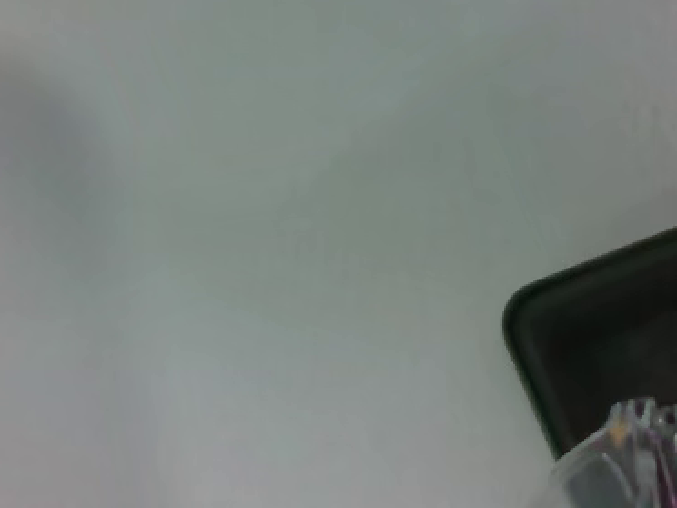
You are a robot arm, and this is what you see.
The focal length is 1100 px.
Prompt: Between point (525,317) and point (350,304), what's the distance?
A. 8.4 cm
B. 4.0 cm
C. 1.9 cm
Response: B

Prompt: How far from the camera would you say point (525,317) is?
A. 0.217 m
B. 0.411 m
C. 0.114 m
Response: A

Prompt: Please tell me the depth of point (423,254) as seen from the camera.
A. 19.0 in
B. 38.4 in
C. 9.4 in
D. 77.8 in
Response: C

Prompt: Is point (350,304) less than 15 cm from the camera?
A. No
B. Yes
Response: A

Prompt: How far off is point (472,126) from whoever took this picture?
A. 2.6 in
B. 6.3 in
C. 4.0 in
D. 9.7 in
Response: D

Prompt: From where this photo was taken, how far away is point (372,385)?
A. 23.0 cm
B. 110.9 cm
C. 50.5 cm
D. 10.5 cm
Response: A

